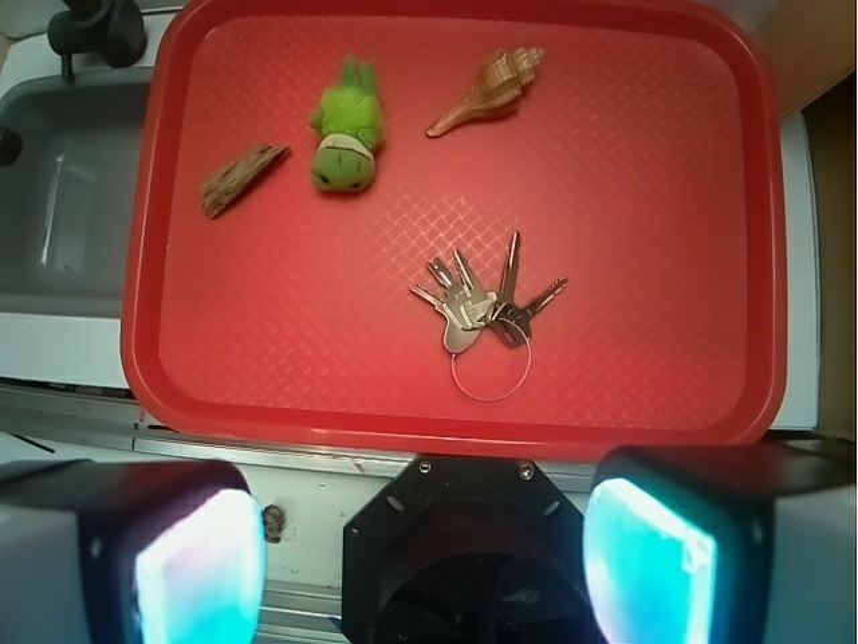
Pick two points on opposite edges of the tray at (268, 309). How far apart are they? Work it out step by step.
True size ≈ 40.7 cm
Opposite edges: (133, 229), (782, 229)
Size in the image = 782 - 133 = 649 px
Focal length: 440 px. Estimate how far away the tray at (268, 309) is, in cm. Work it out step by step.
Distance = focal length · true size / size in the image = 440 · 40.7 / 649 = 27.6 cm
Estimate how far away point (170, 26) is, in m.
0.279
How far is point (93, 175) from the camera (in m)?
0.299
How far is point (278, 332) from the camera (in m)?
0.275
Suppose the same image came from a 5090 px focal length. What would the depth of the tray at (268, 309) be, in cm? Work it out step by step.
Distance = focal length · true size / size in the image = 5090 · 40.7 / 649 = 319.2 cm
